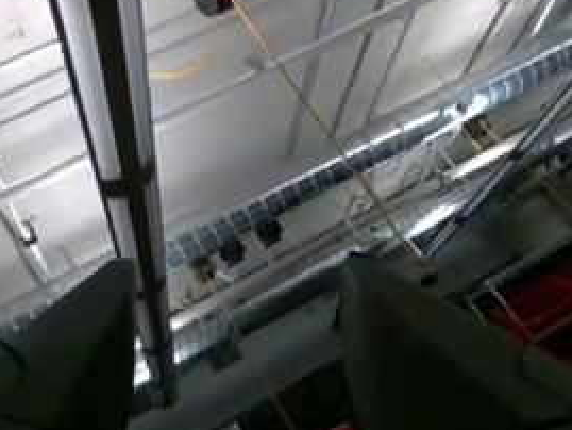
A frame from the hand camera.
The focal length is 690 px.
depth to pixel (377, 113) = 4.99 m
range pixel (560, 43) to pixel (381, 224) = 1.86 m
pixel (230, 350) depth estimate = 5.62 m
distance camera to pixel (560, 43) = 5.19 m
